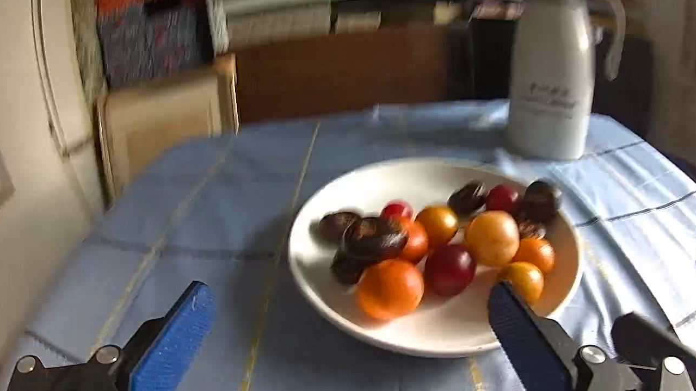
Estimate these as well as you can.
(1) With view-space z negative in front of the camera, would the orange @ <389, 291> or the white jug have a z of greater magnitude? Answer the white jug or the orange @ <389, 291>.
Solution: The white jug.
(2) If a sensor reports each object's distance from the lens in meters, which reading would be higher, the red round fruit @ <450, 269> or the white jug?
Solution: The white jug.
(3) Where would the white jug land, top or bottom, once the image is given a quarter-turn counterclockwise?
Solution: Top.
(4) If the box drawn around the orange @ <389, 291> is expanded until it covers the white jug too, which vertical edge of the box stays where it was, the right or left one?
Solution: Left.
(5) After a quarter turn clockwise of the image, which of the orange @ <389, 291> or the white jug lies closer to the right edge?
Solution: The white jug.
